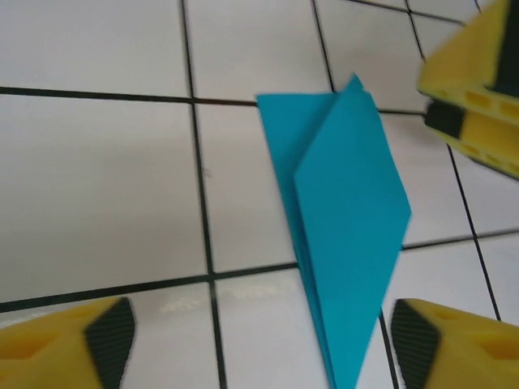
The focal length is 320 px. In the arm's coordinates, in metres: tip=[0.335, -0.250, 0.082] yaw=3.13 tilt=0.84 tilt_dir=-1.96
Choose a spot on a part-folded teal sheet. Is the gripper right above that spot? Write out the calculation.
Part-folded teal sheet: pixel (345, 198)
Going straight down, the gripper lands at: (206, 306)
Gap right in the image ≈ 0.084 m
Gap up in the image ≈ 0.063 m
Image right, in the arm's axes = (cos(yaw), sin(yaw)) = (cos(3.13), sin(3.13)) = (-1.000, 0.012)
Image up, in the arm's axes = (-sin(yaw), cos(yaw)) = (-0.012, -1.000)
Move = gap right · image right + gap up · image up = 0.084 · (-1.000, 0.012) + 0.063 · (-0.012, -1.000) = (-0.085, -0.062) m
New position = tip + move = (0.335, -0.250) + (-0.085, -0.062) = (0.250, -0.312) m
Distance to move = √((-0.085)² + (-0.062)²) = 0.105 m
Lined up (within 0.02 m)? 0.105 ≥ 0.02, so no
